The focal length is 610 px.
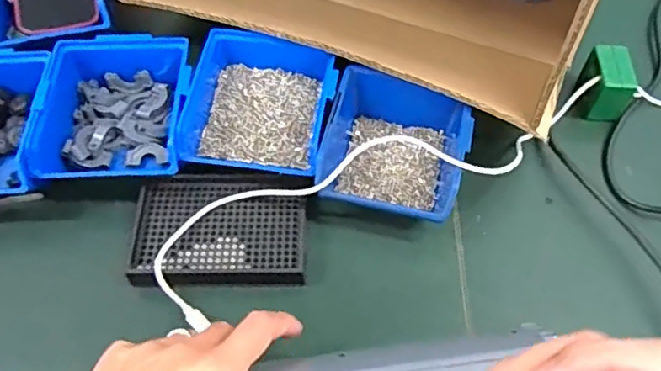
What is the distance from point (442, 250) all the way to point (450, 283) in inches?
1.10

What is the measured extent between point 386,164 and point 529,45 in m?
0.190

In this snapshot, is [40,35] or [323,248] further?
[40,35]

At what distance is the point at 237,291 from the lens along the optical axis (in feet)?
1.566

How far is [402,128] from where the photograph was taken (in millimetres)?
559

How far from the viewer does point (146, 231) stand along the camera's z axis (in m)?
0.495

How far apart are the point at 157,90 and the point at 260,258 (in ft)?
0.662

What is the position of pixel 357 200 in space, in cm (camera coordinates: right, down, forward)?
(2.2, 1.2, 49.1)

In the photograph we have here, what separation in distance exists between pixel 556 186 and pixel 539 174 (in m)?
0.017

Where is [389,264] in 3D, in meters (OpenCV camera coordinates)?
(0.048, 0.063, 0.496)

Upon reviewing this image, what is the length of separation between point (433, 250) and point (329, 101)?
15.0 centimetres

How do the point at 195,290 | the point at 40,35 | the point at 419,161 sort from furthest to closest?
the point at 40,35, the point at 419,161, the point at 195,290

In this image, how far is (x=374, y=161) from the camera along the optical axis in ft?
1.750

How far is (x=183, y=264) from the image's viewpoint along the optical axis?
0.481m

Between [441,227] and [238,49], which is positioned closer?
[441,227]

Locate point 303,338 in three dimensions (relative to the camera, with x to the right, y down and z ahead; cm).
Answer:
(-2.0, 11.6, 47.4)

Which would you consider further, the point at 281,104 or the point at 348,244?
the point at 281,104

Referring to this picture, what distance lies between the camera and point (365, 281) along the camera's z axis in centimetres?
49.0

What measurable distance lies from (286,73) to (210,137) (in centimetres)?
9.4

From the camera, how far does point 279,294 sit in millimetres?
479

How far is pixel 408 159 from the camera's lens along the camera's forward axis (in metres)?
0.533

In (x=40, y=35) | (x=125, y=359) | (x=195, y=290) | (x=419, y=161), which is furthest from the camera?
(x=40, y=35)

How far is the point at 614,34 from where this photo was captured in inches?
24.71
